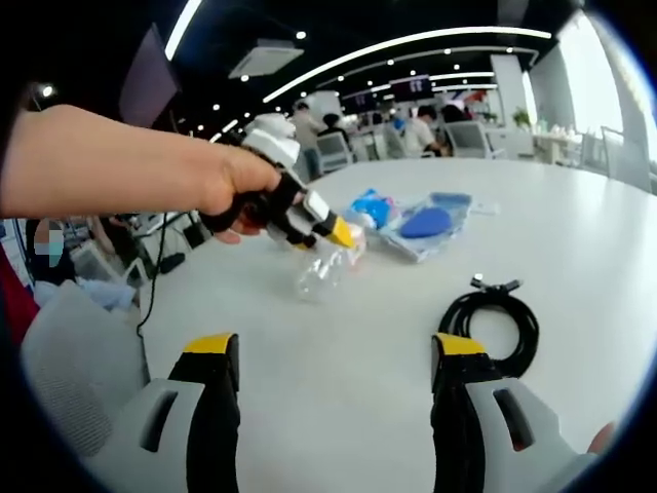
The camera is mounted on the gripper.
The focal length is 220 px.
**Question:** What's the range from the camera to the surface at [315, 376] in cm?
**Answer:** Approximately 18 centimeters.

**Question:** How much farther from the camera is the surface at [332, 148] than the surface at [362, 189] in cm?
**Answer:** Approximately 205 centimeters.

**Question:** What is the distance between the camera and the surface at [431, 182] in cm?
**Answer:** Approximately 58 centimeters.

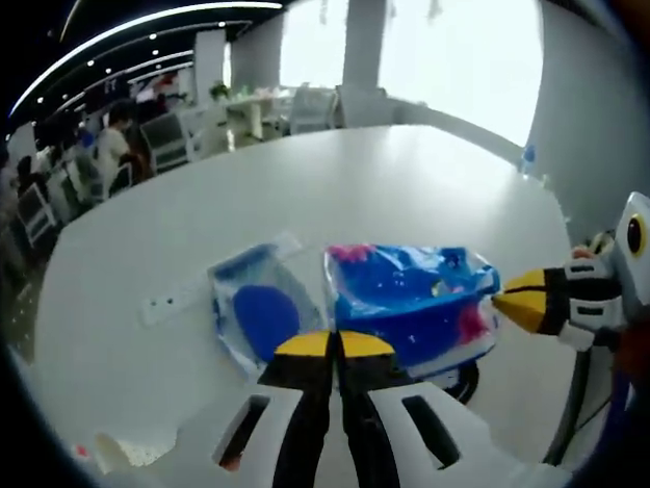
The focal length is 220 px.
**Question:** What's the range from the camera to the surface at [414, 209] in cm?
**Answer:** Approximately 48 centimeters.

**Question:** How much farther from the camera is the surface at [171, 129] than the surface at [267, 219] in cm?
**Answer:** Approximately 94 centimeters.

**Question:** What is the distance between the camera and the surface at [492, 214] in cm?
**Answer:** Approximately 50 centimeters.

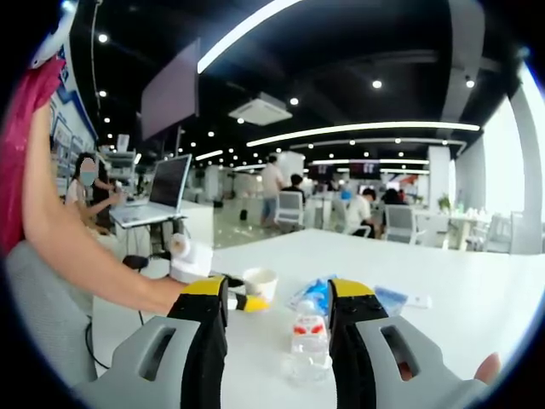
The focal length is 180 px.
**Question:** What's the range from the camera to the surface at [314, 202] in cm?
**Answer:** Approximately 380 centimeters.

**Question:** How much farther from the camera is the surface at [231, 192] than the surface at [162, 321] in cm?
**Answer:** Approximately 540 centimeters.

**Question:** What is the distance between the camera and the surface at [347, 310] in cm?
**Answer:** Approximately 7 centimeters.

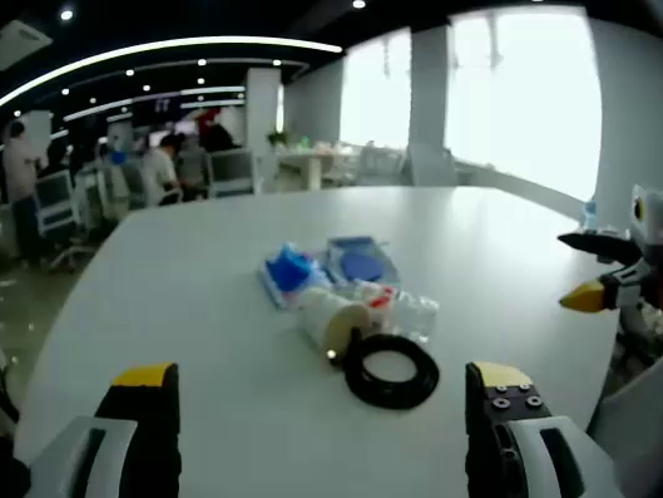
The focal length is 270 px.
**Question:** What's the range from the camera to the surface at [163, 142] in cm?
**Answer:** Approximately 194 centimeters.

**Question:** How much farther from the camera is the surface at [476, 183] than the surface at [454, 460] in cm?
**Answer:** Approximately 212 centimeters.

**Question:** What is the distance between the camera and the surface at [448, 64] in cm?
**Answer:** Approximately 227 centimeters.

